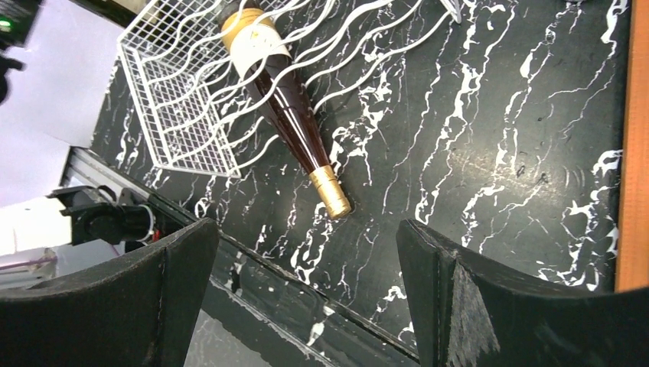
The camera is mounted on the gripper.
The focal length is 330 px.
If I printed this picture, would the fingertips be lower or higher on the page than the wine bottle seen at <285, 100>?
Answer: lower
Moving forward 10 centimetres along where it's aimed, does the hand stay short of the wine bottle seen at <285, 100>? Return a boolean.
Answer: true
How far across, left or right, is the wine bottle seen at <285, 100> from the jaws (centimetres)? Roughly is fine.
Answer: left by 4 centimetres
